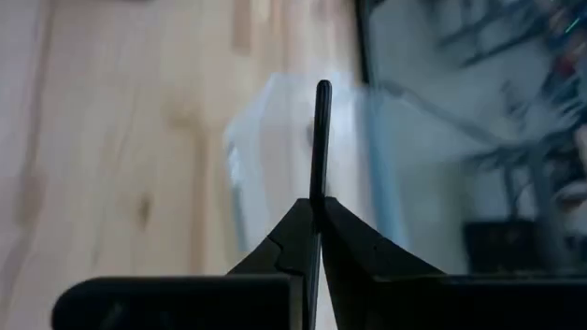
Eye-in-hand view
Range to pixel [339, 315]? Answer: Approximately 8.4 centimeters.
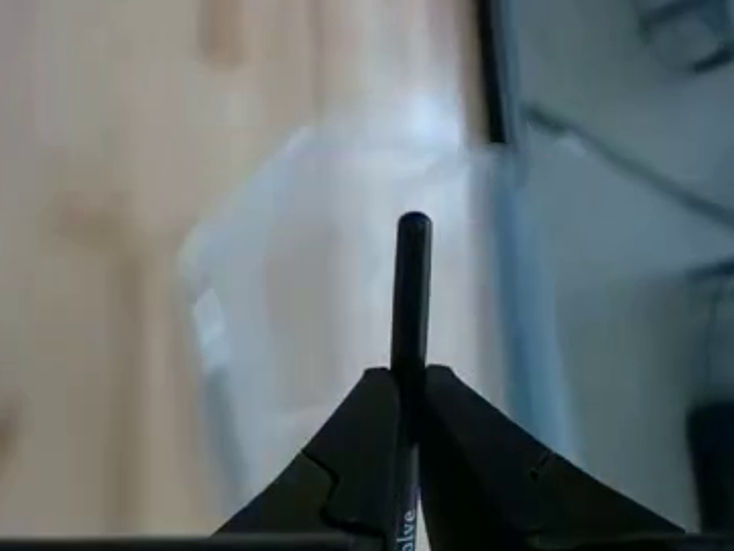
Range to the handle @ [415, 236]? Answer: Approximately 11.1 centimeters.
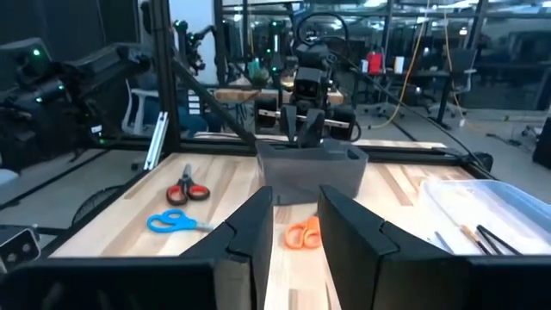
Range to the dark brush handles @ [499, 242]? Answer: Approximately 41.1 centimeters.
